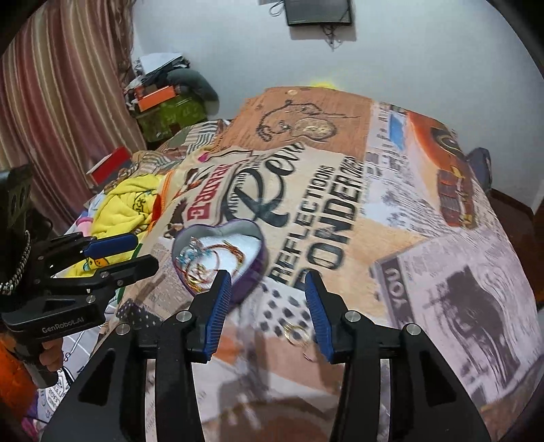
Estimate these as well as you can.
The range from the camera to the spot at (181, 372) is 4.9 centimeters.
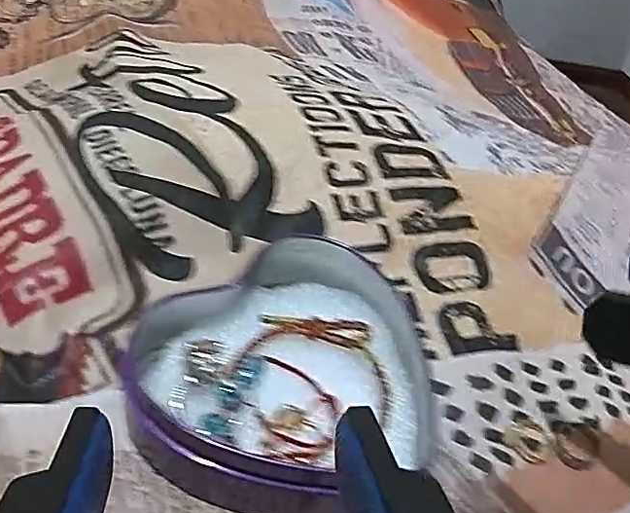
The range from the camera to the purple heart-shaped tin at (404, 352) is 20.2 centimeters.
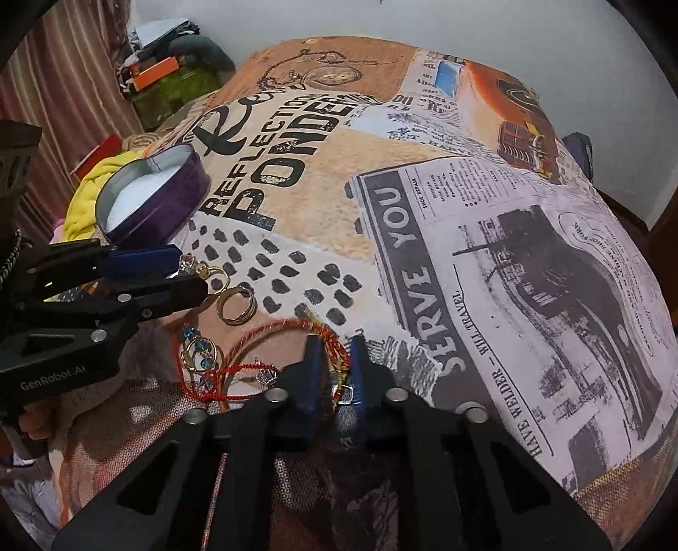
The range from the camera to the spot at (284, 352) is 12.2 centimeters.
